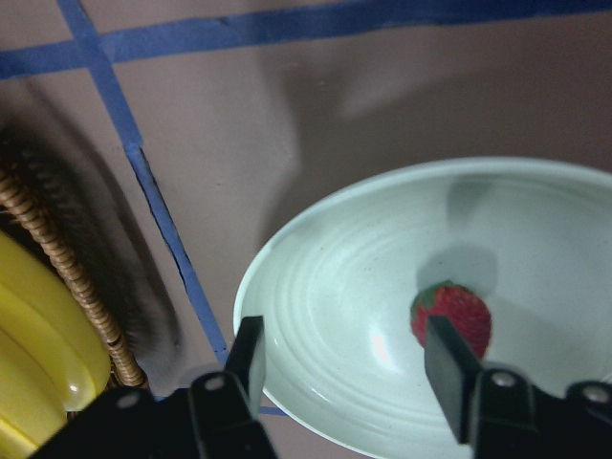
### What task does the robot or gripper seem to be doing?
It seems to be picking up or placing a strawberry in a pale dish.

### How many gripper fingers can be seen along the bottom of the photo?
Two gripper fingers can be seen.

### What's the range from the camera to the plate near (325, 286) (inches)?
7.8 inches.

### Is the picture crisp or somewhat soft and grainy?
Somewhat soft and grainy

